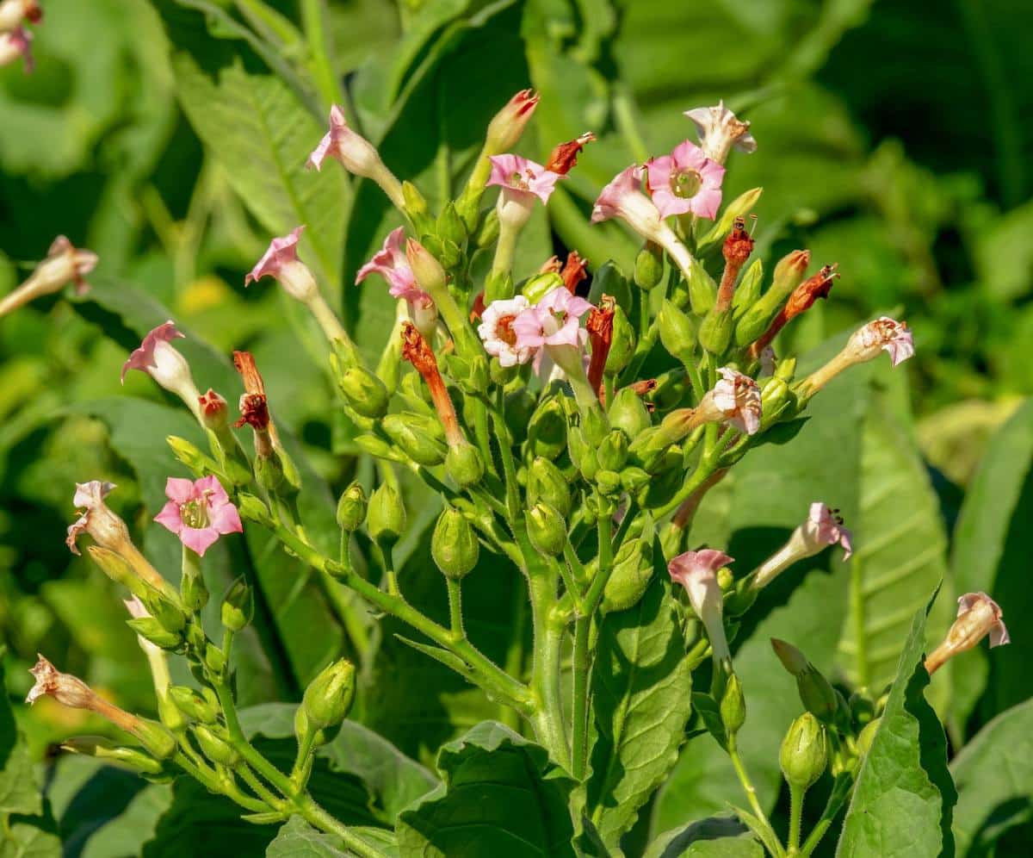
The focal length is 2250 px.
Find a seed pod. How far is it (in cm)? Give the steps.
Position in the image: (454, 544)
Opposite edges: (449, 506), (459, 579)
Apparent size = √((459 - 449)² + (579 - 506)²) = 74 px
True size ≈ 2.1 cm
Depth = focal length · true size / apparent size = 2250 · 2.1 / 74 = 63.9 cm
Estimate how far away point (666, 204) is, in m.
0.66
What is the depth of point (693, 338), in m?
0.67
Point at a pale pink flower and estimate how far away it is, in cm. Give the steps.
Position in the image: (704, 591)
Opposite edges: (692, 551), (723, 660)
Apparent size = √((723 - 692)² + (660 - 551)²) = 113 px
True size ≈ 3.4 cm
Depth = focal length · true size / apparent size = 2250 · 3.4 / 113 = 67.7 cm
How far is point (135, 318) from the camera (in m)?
0.84
